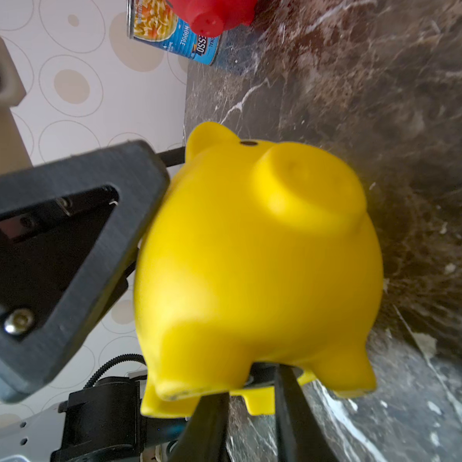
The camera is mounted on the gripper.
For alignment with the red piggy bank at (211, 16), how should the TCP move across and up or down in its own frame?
Move the gripper 3 cm left and 14 cm up.
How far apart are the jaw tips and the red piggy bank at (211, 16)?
Something like 24 cm.
